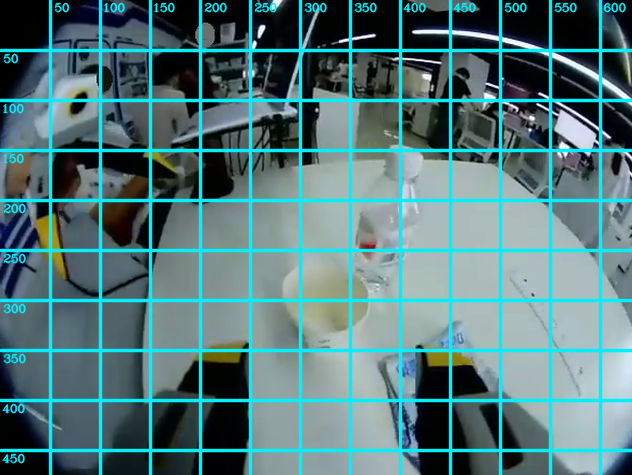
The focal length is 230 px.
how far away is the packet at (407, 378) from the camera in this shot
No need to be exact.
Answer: 18 cm
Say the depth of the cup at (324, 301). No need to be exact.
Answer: 21 cm
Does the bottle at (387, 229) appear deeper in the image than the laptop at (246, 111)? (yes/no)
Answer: No
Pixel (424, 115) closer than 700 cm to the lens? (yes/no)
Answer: Yes
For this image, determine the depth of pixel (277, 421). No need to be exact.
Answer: 16 cm
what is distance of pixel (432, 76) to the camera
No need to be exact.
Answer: 341 cm
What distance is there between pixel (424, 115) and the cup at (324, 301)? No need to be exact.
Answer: 412 cm
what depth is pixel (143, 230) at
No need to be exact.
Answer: 58 cm
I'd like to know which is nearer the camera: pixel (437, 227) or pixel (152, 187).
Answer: Pixel (437, 227)
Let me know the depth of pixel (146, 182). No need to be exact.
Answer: 65 cm
